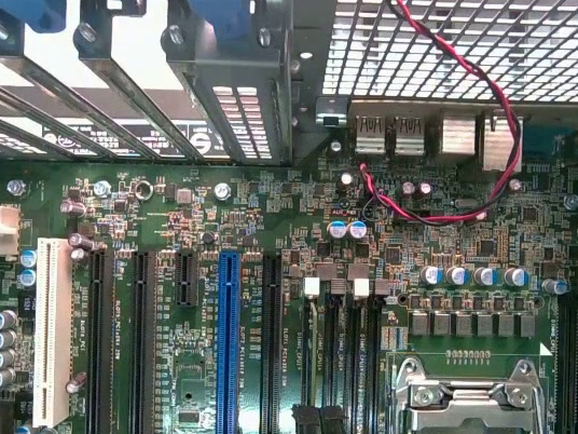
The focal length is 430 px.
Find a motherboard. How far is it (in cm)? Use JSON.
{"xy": [231, 296], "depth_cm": 19.9}
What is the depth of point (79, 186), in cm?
20.7
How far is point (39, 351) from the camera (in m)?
0.192
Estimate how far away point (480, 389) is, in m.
0.203
